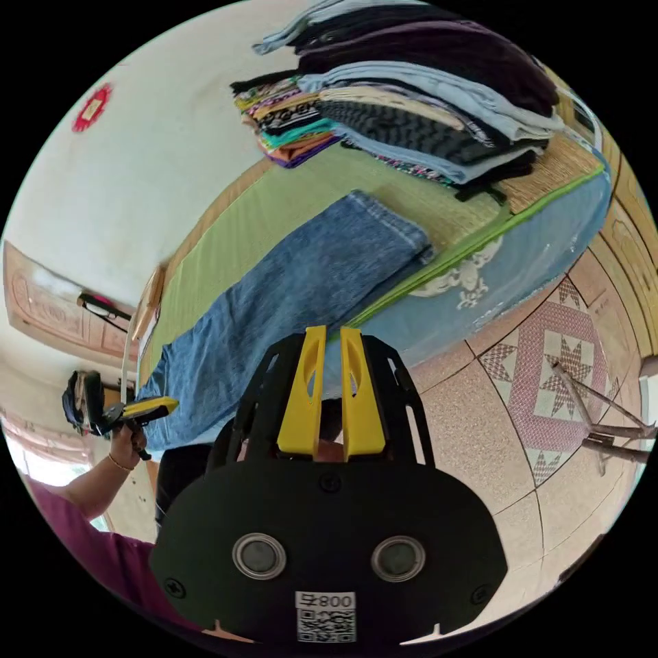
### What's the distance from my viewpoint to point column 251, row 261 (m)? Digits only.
0.447

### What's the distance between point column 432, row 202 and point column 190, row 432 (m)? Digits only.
0.726

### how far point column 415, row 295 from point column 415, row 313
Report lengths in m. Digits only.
0.030

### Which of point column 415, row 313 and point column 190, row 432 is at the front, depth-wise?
point column 415, row 313

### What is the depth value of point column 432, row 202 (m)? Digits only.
0.263

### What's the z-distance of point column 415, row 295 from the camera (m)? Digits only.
0.241

